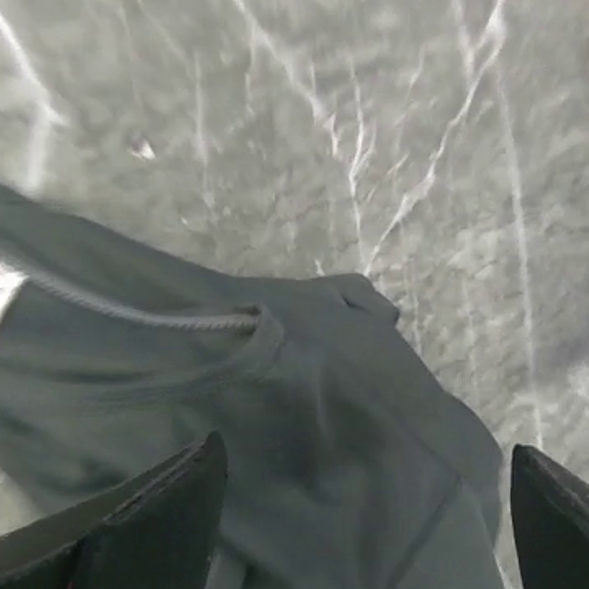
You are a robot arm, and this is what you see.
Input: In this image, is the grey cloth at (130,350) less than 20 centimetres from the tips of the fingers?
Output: Yep
